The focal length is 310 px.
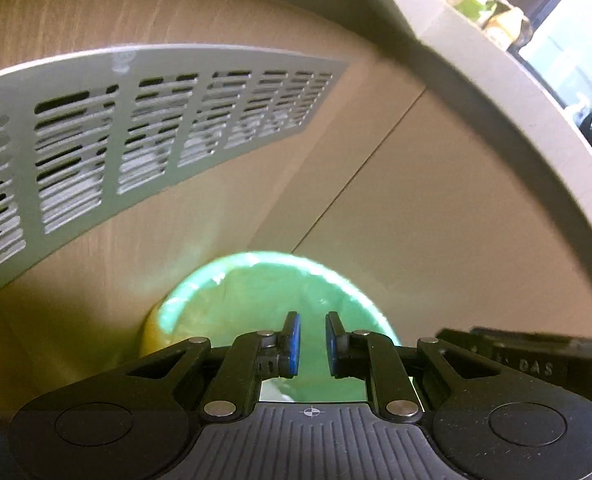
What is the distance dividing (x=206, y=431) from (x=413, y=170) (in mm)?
304

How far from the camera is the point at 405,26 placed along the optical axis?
186 mm

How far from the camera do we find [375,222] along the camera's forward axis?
1.131 ft

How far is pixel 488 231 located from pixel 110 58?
1.139 ft

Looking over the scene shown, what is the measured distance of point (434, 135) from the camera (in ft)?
0.894

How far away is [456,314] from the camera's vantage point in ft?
1.145

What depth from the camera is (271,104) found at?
167 millimetres

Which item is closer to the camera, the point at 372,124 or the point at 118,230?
the point at 118,230

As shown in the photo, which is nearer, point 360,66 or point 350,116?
point 360,66

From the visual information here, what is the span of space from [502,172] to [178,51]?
304 millimetres

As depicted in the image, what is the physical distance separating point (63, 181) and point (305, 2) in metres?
0.121

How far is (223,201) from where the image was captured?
237 millimetres

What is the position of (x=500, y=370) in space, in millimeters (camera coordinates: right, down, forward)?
(53, 34, 63)

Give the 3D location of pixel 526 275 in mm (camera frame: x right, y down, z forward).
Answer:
(267, 41, 284)

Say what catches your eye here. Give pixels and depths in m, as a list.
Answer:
- grey slotted vent grille [135,137]: 0.096 m

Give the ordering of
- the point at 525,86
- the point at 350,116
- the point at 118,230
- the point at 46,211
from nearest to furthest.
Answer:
1. the point at 46,211
2. the point at 118,230
3. the point at 525,86
4. the point at 350,116

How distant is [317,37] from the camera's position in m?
0.146

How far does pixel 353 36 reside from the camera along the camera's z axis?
0.178 meters
